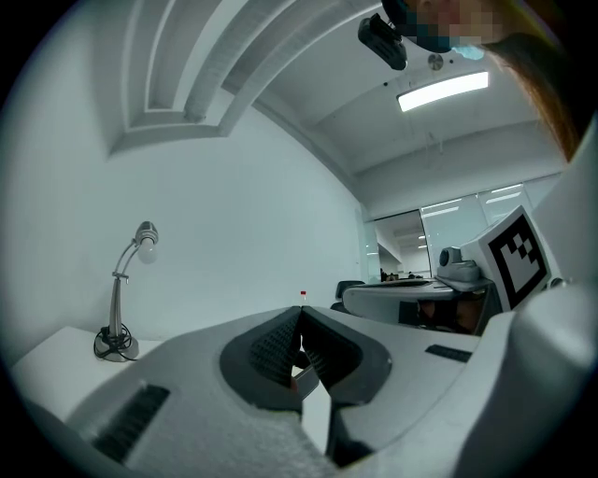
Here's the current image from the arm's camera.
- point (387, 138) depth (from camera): 207 cm
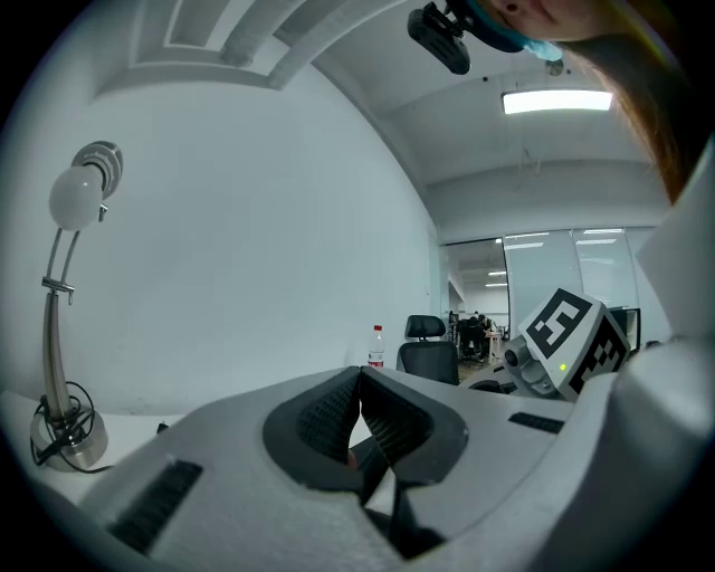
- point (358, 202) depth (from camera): 80 cm
